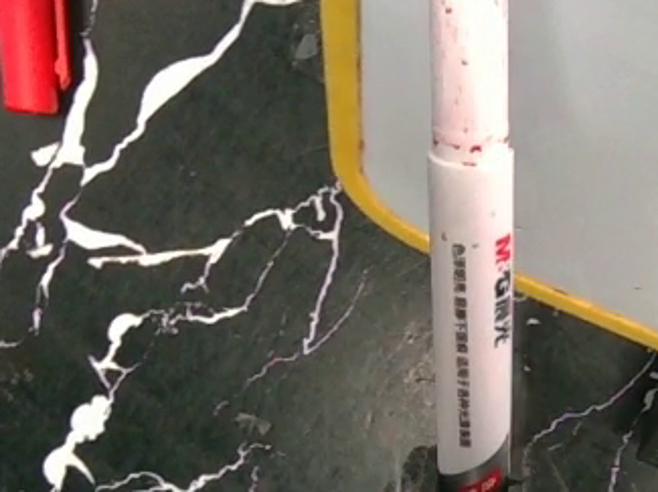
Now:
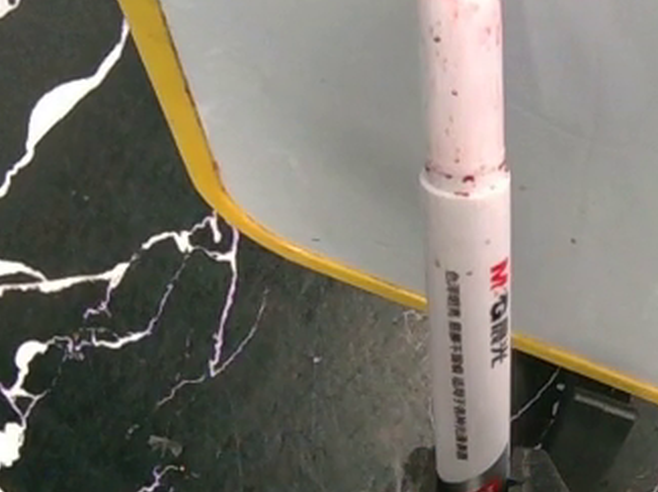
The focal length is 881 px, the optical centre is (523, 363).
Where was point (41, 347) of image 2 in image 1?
[135, 320]
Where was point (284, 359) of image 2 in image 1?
[379, 339]
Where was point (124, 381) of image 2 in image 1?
[216, 357]
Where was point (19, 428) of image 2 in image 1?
[106, 401]
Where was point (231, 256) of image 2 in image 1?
[334, 235]
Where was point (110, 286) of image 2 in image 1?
[209, 261]
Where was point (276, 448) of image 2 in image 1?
[365, 429]
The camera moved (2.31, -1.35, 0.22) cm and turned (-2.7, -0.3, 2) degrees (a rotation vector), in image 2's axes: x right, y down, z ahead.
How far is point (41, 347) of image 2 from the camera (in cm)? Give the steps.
Same point in image 1: (135, 320)
Lens distortion: small
With the camera's turn undone = (135, 320) rotated by (2.7, 0.3, -2) degrees = (137, 292)
Disparity in x = 137 − 41 = 96 px
Pixels from centre = 137 − 523 = -386 px
Depth = (focal length × move right − pixels from centre × move ahead) / disparity = (881 × 2.31 − (-386) × 0.22) / 96 = (2035.11 − (-84.92)) / 96 = 2120.03 / 96 = 22.1 cm
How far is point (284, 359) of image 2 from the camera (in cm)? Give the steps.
Same point in image 1: (379, 339)
Lens distortion: small
With the camera's turn undone = (379, 339) rotated by (2.7, 0.3, -2) degrees = (382, 302)
Disparity in x = 382 − 284 = 98 px
Pixels from centre = 382 − 523 = -141 px
Depth = (focal length × move right − pixels from centre × move ahead) / disparity = (881 × 2.31 − (-141) × 0.22) / 98 = (2035.11 − (-31.02)) / 98 = 2066.13 / 98 = 21.1 cm
